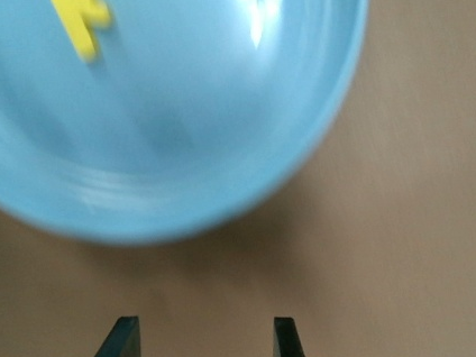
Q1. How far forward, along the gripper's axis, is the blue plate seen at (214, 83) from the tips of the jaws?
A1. 0.036 m ahead.

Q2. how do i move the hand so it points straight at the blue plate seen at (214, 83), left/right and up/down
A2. Slide 0.003 m right and 0.100 m up.

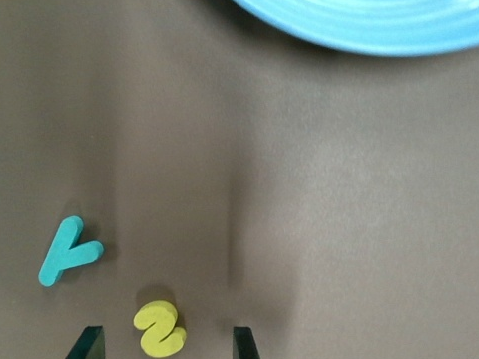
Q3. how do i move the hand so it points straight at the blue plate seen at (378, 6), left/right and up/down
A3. Slide 0.084 m right and 0.139 m up.

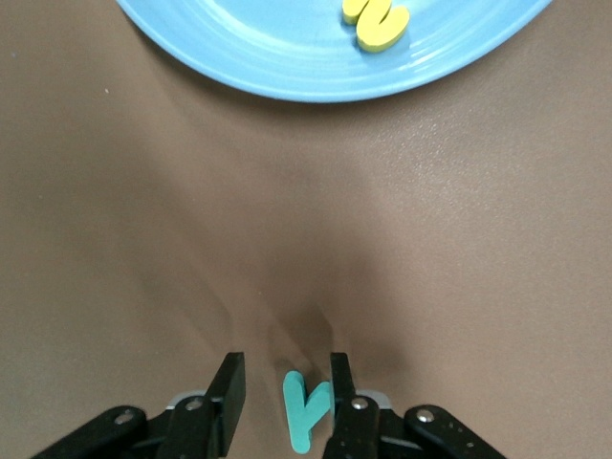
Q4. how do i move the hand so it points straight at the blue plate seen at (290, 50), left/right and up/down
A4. Slide 0.003 m right and 0.137 m up.

